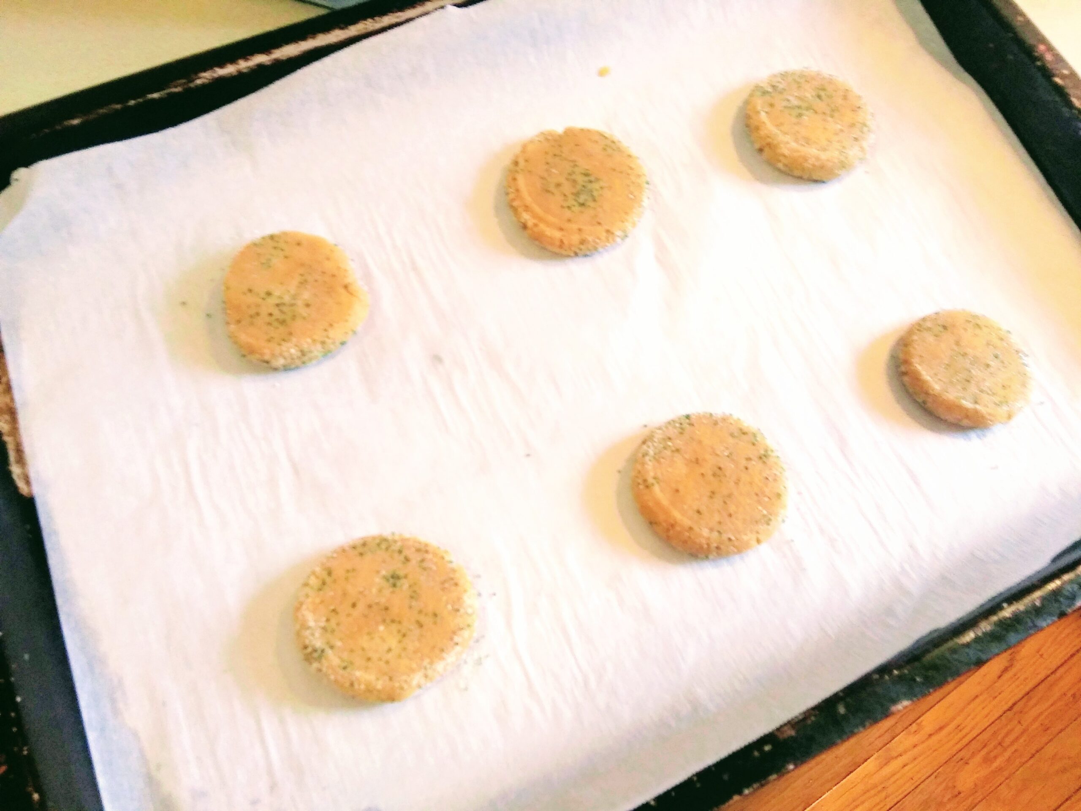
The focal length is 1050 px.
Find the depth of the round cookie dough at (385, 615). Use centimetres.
I'd estimate 37.2 centimetres.

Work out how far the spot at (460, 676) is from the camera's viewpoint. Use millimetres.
Roughly 368 millimetres from the viewpoint.

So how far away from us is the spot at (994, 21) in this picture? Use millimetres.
I'd estimate 476 millimetres.

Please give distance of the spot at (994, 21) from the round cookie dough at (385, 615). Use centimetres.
It's about 37.4 centimetres.

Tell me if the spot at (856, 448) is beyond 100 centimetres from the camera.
No

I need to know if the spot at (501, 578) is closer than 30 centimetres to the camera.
No

